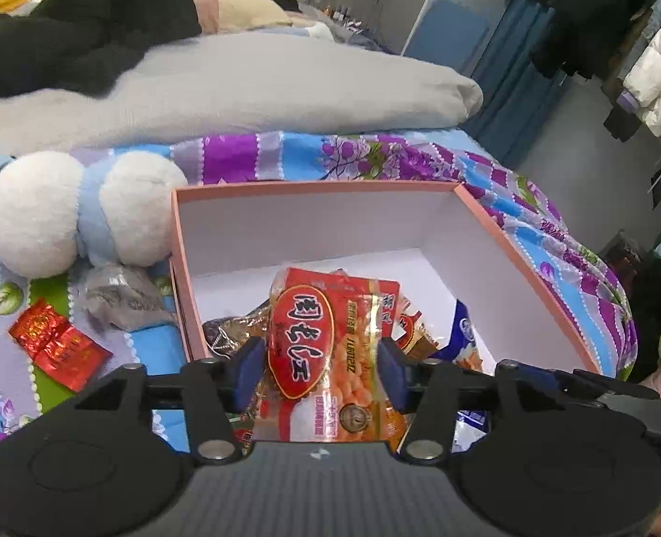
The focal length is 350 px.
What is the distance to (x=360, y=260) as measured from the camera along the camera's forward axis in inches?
17.31

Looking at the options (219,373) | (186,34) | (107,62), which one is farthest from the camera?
(186,34)

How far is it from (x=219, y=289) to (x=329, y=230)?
0.133 metres

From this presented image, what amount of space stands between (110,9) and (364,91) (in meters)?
0.575

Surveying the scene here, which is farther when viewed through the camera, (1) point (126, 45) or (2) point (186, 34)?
(2) point (186, 34)

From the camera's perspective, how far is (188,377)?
90 mm

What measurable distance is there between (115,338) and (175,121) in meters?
0.300

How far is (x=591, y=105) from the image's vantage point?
155.2 cm

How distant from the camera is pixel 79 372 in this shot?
231mm

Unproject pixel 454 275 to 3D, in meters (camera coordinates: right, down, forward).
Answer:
(0.164, 0.010, 0.449)

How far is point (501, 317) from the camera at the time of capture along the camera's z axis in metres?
0.390

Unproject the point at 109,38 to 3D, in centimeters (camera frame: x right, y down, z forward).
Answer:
(-42.4, -44.3, 47.4)

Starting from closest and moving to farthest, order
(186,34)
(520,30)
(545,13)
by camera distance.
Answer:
1. (186,34)
2. (545,13)
3. (520,30)

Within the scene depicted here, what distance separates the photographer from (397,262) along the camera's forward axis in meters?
0.462

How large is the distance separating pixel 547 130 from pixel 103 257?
2464 millimetres

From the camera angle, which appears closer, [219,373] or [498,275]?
[219,373]

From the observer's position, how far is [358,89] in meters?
0.657

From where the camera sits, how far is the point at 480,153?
2.815 feet

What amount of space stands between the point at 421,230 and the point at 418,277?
0.064 m

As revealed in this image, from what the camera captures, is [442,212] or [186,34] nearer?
[442,212]

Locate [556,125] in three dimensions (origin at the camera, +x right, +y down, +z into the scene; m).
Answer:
(1.475, -0.918, 1.822)

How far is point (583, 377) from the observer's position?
20.1 cm

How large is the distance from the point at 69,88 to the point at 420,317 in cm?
63.8
